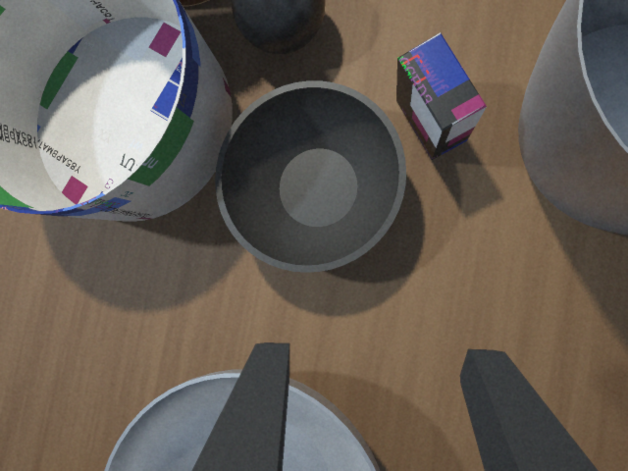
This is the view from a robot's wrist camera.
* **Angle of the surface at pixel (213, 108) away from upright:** 4 degrees
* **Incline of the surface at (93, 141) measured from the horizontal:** 0 degrees
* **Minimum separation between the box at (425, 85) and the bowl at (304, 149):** 1.3 cm
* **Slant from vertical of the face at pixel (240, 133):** 13 degrees
